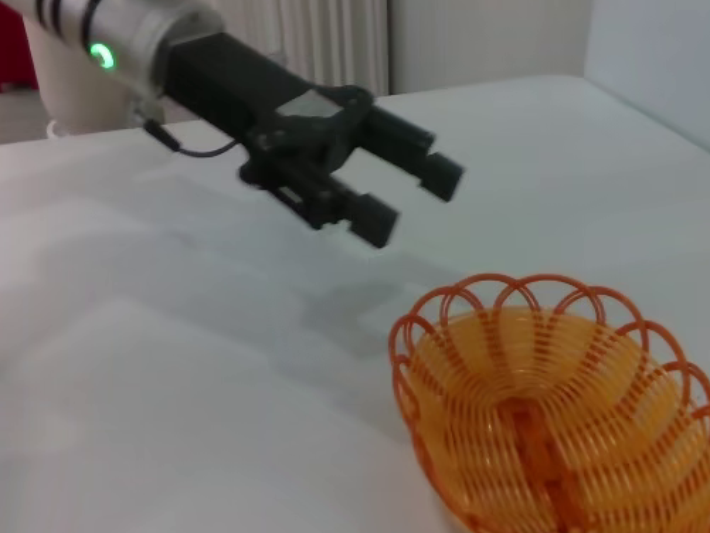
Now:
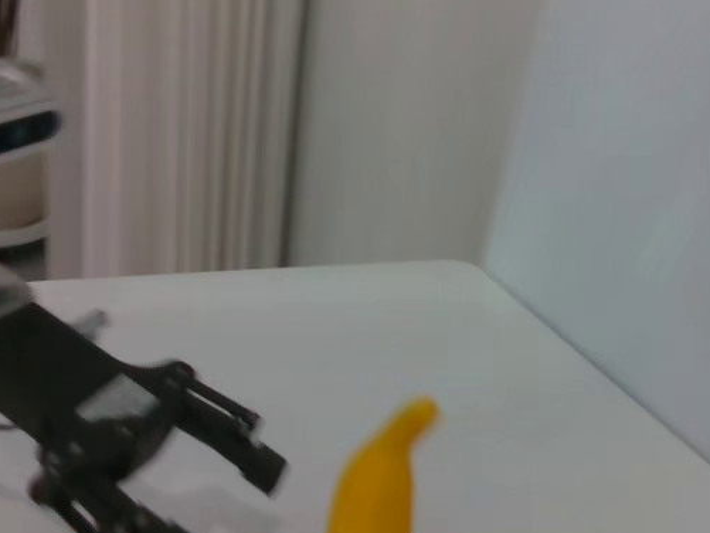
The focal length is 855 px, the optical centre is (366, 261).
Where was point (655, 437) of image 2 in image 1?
out of view
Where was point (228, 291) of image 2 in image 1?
hidden
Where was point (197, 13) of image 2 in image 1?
out of view
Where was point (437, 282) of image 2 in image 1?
[536, 97]
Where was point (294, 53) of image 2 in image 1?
out of view
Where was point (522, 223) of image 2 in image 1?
[620, 24]
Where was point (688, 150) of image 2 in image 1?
out of view
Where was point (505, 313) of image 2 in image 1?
[606, 116]
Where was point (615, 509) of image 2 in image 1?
out of view
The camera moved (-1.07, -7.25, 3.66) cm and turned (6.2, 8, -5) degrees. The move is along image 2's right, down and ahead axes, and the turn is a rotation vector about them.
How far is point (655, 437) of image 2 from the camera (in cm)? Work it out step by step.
Same point in image 1: out of view, so can't triangulate
Depth ~ 56.9 cm
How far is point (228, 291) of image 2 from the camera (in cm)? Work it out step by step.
Same point in image 1: hidden, so can't triangulate
Depth ~ 69.9 cm
